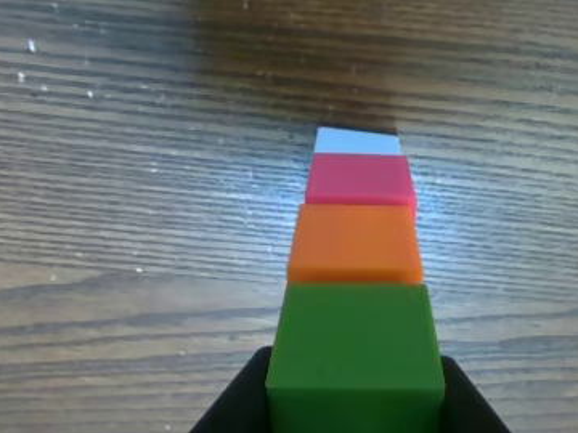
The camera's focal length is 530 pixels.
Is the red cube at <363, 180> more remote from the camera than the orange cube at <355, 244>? yes
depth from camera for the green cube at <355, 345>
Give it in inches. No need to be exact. I'd say 3 inches.
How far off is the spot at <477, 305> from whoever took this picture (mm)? Close to 194 millimeters.
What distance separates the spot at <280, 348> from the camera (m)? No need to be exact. I'd estimate 0.08 meters.
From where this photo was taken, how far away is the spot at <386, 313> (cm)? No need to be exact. Maybe 8 centimeters.
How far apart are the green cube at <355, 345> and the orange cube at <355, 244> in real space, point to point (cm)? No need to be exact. It's about 3 centimeters.
